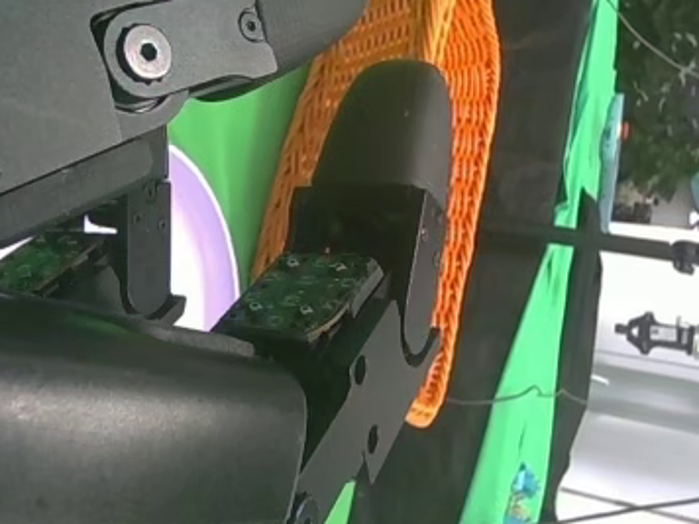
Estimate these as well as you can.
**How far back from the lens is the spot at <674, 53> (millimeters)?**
4728 millimeters

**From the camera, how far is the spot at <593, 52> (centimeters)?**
120.6 centimeters

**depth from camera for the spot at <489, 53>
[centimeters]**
57.1 centimeters

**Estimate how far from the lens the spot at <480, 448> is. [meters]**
0.944 meters

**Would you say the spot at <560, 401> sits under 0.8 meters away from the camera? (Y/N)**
N

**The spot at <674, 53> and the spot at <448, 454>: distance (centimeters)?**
450.3 centimeters

